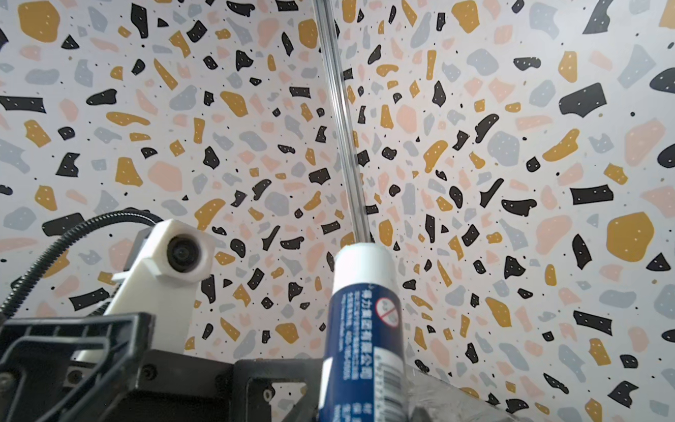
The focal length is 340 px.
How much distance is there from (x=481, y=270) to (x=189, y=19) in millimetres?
762

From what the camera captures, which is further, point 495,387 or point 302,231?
point 302,231

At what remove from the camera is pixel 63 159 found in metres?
0.635

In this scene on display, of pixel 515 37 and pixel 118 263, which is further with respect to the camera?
pixel 118 263

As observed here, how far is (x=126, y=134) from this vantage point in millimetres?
685

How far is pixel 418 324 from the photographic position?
2.695 ft

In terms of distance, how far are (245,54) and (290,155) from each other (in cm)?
22.8

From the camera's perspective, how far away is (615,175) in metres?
0.444

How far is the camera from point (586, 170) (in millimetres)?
473

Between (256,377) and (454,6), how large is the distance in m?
0.653

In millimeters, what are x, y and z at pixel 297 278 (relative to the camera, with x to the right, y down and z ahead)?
(-95, 158, 840)

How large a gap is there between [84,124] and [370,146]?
1.865ft

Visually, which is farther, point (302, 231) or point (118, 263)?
point (302, 231)

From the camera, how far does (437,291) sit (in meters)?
0.752

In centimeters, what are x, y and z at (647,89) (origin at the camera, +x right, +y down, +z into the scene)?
(38.8, -14.1, 40.6)

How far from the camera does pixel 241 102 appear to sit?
2.614 feet

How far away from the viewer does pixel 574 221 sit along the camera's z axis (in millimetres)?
495

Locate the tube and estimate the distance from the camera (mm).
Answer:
(364, 378), 86 mm
